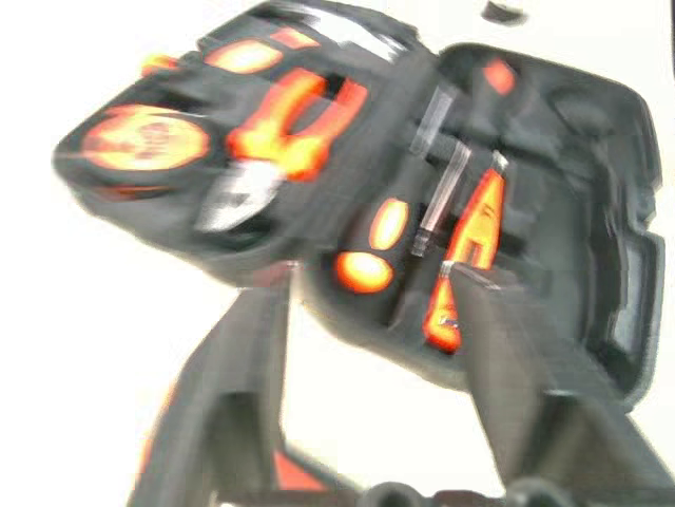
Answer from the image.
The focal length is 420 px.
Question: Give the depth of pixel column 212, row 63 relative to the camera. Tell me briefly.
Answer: It's 0.271 meters away.

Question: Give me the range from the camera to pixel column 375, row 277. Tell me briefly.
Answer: I'd say 0.192 meters.

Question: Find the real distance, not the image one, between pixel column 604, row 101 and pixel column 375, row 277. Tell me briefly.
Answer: Just about 0.231 meters.

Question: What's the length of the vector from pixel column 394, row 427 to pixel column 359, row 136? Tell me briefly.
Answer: About 0.154 meters apart.

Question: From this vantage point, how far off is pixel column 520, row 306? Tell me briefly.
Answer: Approximately 0.085 meters.

